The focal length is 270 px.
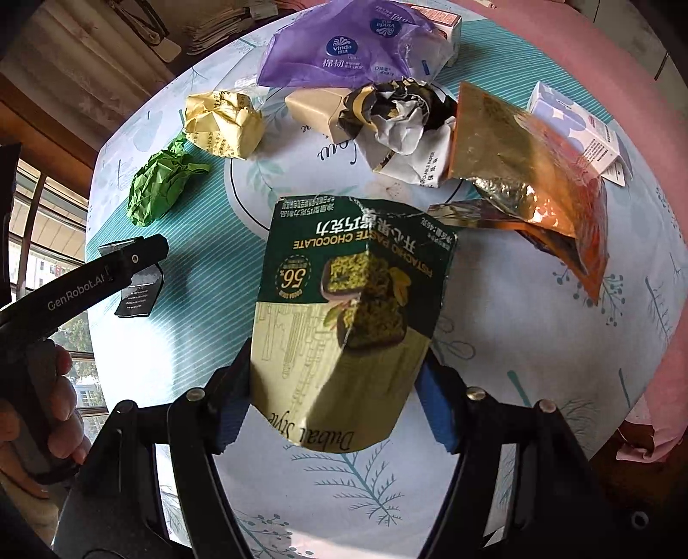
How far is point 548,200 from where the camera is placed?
3.85 inches

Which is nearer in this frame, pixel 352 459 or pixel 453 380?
pixel 453 380

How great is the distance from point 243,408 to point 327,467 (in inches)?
3.21

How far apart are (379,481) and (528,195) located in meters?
0.18

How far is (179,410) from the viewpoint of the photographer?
0.214 ft

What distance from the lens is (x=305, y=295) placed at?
92 millimetres

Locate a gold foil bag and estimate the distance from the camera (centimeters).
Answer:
(533, 171), 10.5 centimeters

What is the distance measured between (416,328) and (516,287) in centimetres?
8.7

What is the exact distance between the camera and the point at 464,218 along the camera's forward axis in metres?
0.14

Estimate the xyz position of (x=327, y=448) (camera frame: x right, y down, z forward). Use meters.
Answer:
(-0.004, 0.061, 0.077)

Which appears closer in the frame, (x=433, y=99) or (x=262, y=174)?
(x=433, y=99)

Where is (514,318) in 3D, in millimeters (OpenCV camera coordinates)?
(103, 28, 129)

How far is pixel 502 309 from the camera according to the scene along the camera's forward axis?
0.433ft

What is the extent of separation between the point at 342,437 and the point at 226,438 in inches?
1.61

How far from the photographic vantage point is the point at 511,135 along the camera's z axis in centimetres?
11.6

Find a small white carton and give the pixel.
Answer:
(576, 133)

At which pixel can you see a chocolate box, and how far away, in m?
[348,313], 0.081 m

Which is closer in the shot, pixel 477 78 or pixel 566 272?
pixel 566 272

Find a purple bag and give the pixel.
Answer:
[344, 47]

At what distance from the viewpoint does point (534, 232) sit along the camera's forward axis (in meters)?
0.11

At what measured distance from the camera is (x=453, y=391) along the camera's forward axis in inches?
3.09
